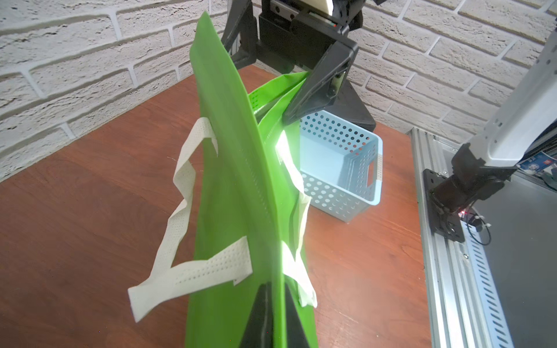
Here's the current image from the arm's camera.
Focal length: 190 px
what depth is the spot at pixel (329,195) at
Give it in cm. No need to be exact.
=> 36
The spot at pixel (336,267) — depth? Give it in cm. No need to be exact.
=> 34
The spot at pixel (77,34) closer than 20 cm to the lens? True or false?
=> False.
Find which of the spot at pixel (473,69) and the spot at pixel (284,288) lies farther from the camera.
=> spot at pixel (473,69)
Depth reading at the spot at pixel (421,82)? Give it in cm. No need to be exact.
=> 61
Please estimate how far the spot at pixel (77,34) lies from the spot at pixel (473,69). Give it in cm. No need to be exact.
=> 93
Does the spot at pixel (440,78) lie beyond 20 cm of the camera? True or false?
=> True.
